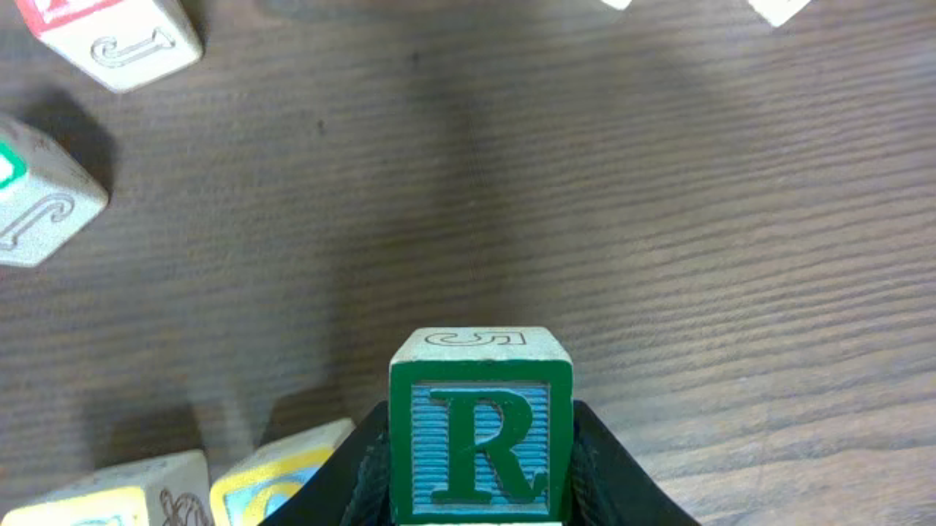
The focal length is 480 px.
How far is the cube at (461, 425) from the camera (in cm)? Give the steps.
Physical size ~ 3.0 cm
Edge pixels: (389, 425), (572, 425)
Size in pixels = 572 - 389 = 183 px
Distance = focal length * physical size / size in pixels = 480 * 3.0 / 183 = 7.9 cm
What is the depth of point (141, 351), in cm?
13.6
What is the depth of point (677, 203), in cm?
15.7
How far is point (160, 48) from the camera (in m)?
0.136
